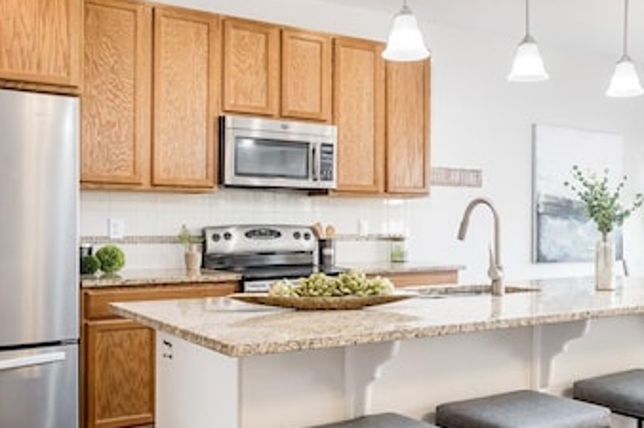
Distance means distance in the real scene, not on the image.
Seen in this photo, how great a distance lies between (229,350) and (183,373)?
71 centimetres

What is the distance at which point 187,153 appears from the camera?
14.4ft

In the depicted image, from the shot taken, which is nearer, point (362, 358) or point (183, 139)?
point (362, 358)

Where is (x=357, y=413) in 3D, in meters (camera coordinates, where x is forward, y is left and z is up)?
(2.36, -0.11, -0.63)

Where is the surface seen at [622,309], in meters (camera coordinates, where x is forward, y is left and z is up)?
(2.50, -1.04, -0.33)

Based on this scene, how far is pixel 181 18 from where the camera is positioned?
172 inches

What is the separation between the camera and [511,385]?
2714mm

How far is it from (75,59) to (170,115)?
27.9 inches

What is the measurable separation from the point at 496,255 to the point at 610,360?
0.64 metres

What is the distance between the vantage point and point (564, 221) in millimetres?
6285

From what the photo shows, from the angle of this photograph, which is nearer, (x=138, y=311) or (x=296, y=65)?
(x=138, y=311)

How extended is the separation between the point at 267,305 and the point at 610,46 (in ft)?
15.6

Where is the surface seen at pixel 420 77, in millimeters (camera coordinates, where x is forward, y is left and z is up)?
(5183, -685, 948)

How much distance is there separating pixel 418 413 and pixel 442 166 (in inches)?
132

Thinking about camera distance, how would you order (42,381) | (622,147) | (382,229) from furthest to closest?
1. (622,147)
2. (382,229)
3. (42,381)

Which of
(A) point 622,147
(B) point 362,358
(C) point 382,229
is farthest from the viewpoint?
(A) point 622,147

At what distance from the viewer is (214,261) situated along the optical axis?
4.57 m

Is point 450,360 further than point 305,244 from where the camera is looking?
No

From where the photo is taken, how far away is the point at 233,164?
4457mm

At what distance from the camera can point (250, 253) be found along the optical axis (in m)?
4.69

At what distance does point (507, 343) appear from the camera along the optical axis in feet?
8.85

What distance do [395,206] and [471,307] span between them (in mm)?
2881

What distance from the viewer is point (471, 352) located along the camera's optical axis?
262 centimetres
